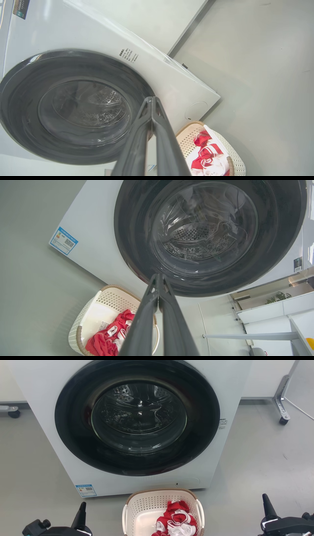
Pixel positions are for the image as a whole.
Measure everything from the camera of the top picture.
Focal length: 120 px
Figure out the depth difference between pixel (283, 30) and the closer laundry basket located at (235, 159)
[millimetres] 110 mm.
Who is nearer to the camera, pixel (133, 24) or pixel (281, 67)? Pixel (281, 67).
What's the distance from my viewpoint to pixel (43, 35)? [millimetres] 285 mm.
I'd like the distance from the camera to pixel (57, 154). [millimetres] 468 mm.
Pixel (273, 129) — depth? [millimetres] 360 mm.
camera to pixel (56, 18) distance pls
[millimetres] 275 mm.
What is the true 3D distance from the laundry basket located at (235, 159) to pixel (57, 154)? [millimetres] 627 mm.
